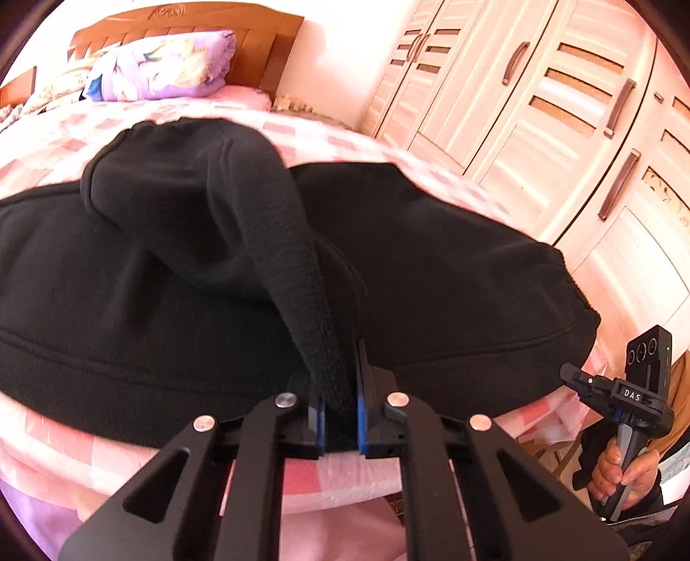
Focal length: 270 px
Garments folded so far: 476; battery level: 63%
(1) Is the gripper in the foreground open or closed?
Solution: Nearly closed, pinching dark fabric
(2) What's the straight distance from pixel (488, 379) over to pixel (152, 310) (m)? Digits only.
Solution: 0.215
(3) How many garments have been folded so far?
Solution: 476 garments
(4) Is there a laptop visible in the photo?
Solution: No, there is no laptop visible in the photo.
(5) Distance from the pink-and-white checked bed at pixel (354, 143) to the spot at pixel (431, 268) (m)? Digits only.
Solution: 0.351
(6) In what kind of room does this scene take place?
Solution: A bedroom
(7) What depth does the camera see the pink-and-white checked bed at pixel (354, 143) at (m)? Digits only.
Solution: 0.457
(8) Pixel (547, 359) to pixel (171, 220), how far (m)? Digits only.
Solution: 0.324
